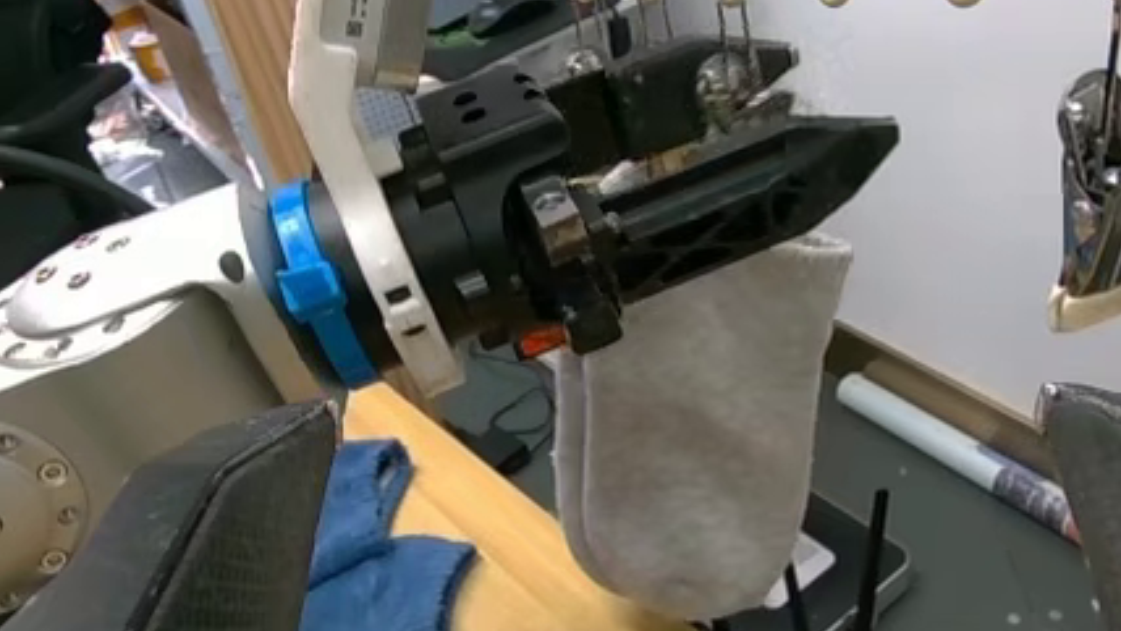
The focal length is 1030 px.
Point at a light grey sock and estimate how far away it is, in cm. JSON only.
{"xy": [687, 422], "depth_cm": 33.8}
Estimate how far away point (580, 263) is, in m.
0.22
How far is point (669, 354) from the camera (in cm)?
32.2
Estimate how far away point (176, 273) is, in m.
0.22
